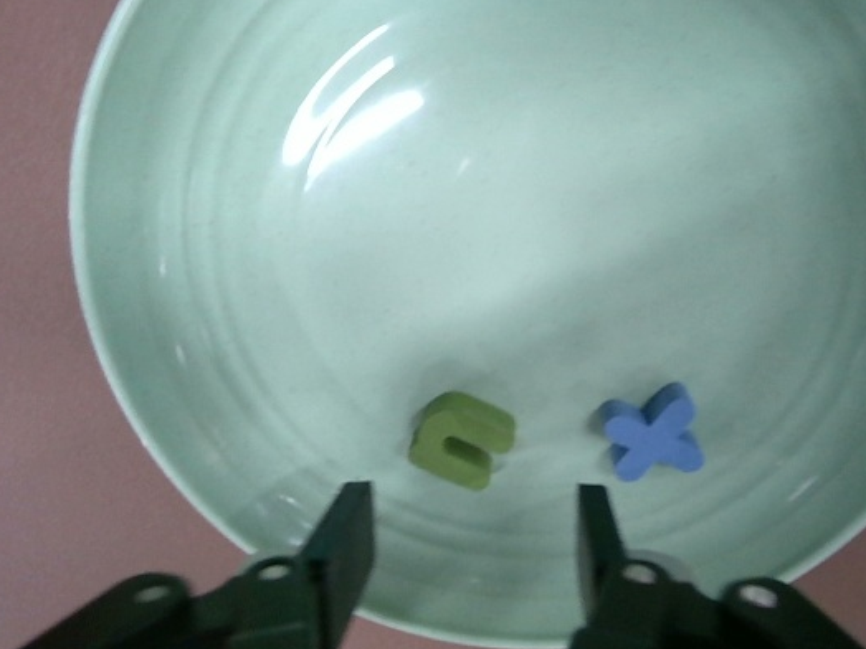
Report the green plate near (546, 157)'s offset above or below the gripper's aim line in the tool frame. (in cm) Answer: up 9.6
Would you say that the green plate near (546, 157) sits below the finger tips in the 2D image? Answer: no
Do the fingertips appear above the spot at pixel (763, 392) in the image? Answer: no
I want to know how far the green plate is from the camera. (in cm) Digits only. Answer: 14.9
